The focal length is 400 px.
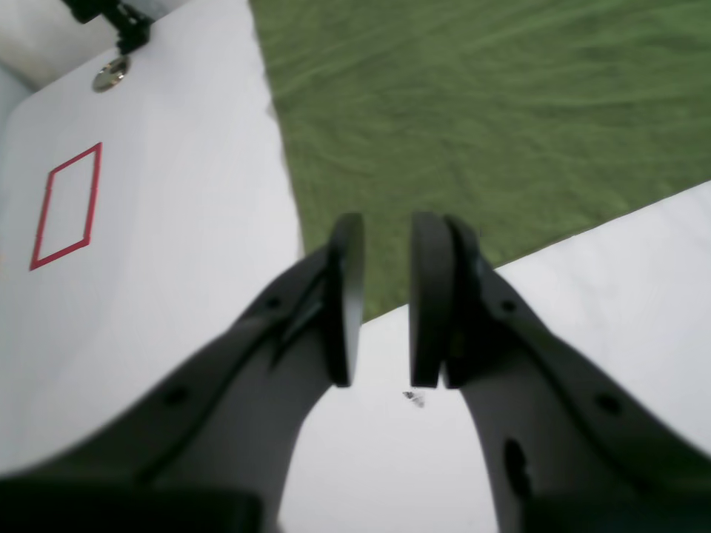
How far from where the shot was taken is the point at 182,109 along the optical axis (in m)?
0.497

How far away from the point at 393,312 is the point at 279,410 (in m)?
0.197

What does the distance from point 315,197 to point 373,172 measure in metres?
0.054

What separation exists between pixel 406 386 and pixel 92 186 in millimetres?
464

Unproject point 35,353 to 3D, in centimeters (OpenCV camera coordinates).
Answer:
(-31.7, 8.7, 42.8)

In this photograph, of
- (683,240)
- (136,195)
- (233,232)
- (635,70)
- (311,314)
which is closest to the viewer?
(311,314)

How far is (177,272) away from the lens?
0.387m

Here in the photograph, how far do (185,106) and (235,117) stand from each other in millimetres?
94

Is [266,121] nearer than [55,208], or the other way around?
[266,121]

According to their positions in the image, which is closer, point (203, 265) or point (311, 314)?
point (311, 314)

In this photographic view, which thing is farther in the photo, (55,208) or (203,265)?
(55,208)

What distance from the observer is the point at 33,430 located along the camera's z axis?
386 millimetres

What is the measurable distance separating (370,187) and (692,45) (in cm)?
24.9

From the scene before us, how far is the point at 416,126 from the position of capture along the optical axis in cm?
33.1

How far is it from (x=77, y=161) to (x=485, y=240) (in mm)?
539

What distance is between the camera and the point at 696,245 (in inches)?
8.23

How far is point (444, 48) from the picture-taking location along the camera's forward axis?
13.89 inches

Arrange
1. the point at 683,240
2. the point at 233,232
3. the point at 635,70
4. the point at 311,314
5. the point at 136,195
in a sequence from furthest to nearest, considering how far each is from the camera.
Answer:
the point at 136,195
the point at 233,232
the point at 635,70
the point at 683,240
the point at 311,314

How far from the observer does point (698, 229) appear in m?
0.212

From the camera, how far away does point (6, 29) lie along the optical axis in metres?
0.647

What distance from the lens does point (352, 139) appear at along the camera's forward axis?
0.356 meters

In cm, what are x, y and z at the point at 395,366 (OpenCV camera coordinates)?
(2.6, 6.5, 26.0)

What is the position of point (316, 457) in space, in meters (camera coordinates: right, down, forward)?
(-0.024, 0.122, 0.260)
